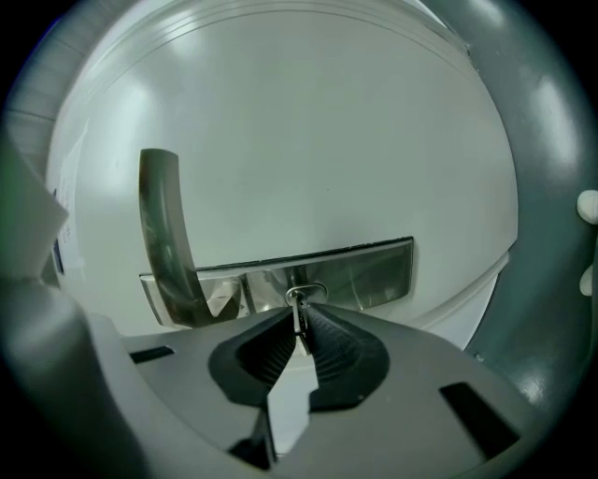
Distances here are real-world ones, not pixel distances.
- line length the spot at (294, 268) to the spot at (336, 141): 13 cm.
- line length the spot at (251, 179) to the spot at (361, 174): 11 cm.
- line length the spot at (310, 233) to the spot at (267, 244): 4 cm.
- estimated depth of the spot at (310, 233): 14 cm.
- the spot at (361, 174) camera range: 13 cm.
